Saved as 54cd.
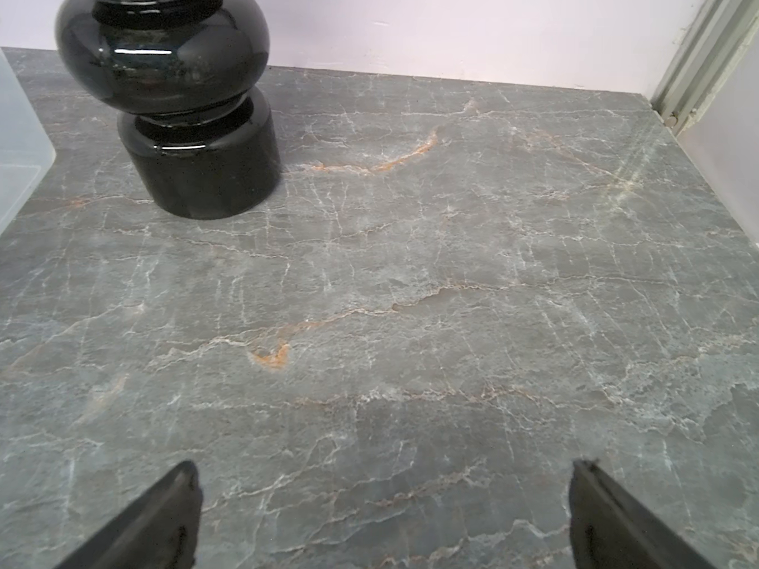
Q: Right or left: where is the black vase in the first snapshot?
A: left
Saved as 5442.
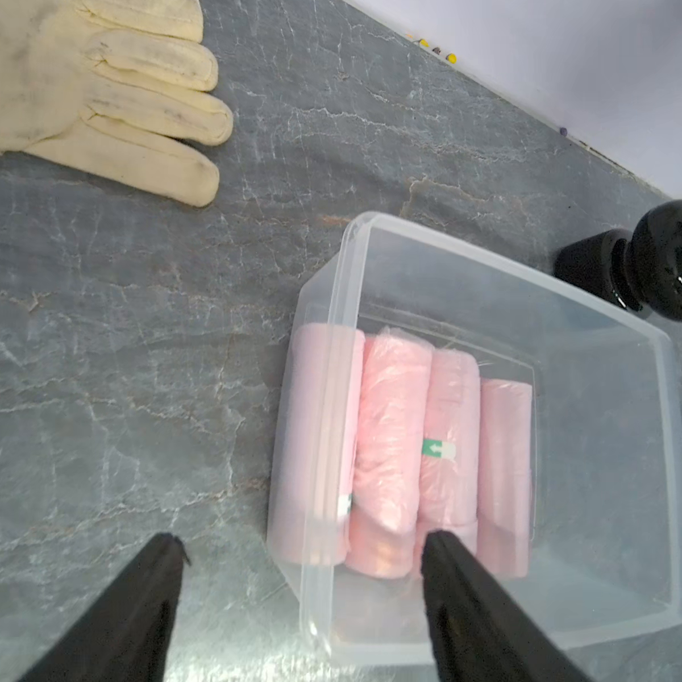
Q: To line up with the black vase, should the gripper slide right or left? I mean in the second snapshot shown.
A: right
